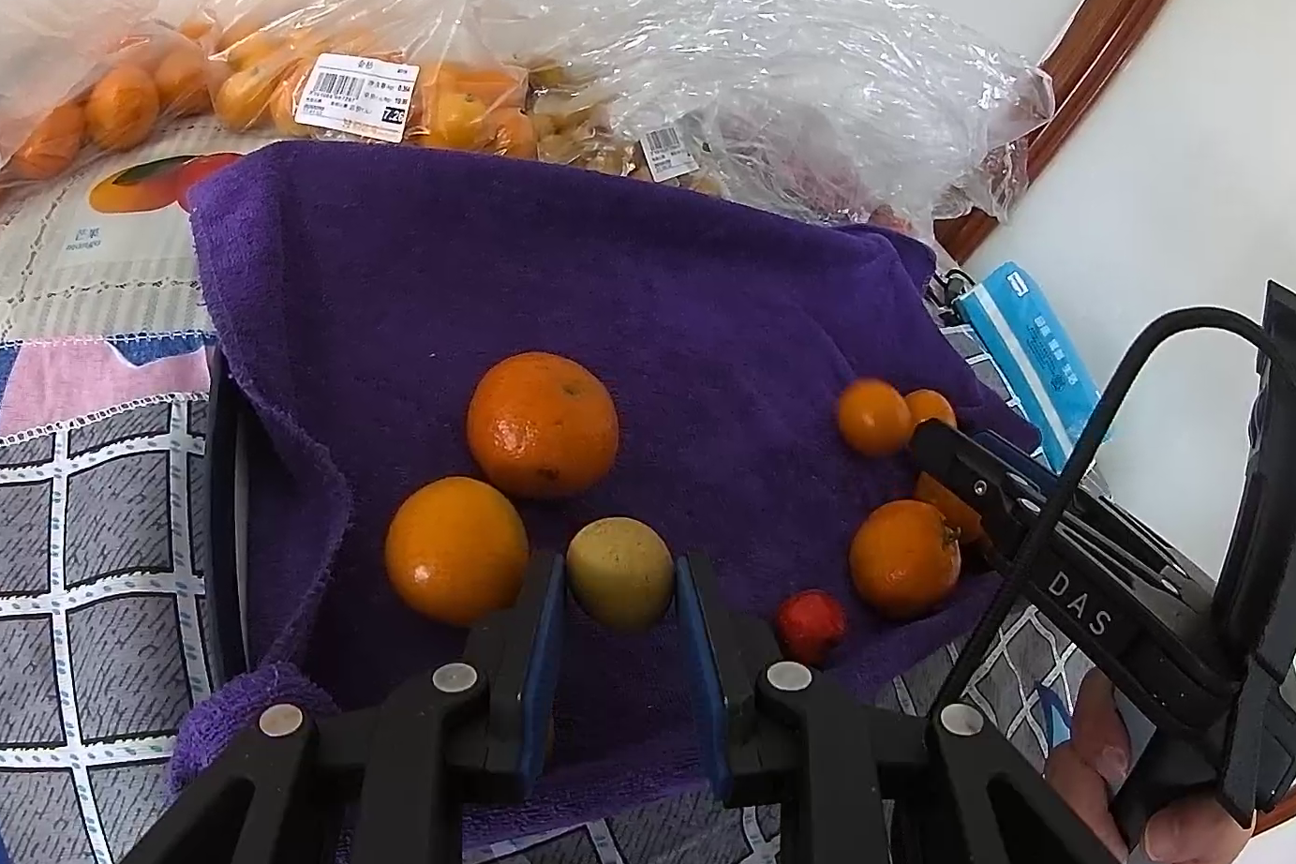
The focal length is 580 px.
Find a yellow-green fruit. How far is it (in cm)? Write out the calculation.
Position in the image: (620, 567)
Opposite edges: (619, 517), (619, 629)
Span in pixels = 629 - 517 = 112 px
Real span ~ 2.4 cm
Depth = focal length * real span / span in pixels = 580 * 2.4 / 112 = 12.4 cm
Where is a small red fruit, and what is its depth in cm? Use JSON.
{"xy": [808, 622], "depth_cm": 15.3}
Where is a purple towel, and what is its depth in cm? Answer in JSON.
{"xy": [365, 279], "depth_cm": 17.6}
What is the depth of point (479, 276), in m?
0.203
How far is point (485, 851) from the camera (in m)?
0.105
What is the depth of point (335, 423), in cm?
14.8
